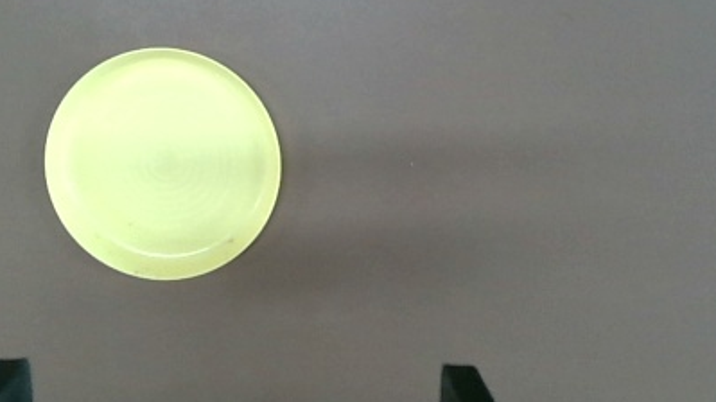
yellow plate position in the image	(x=164, y=164)
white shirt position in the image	Can't see any white shirt
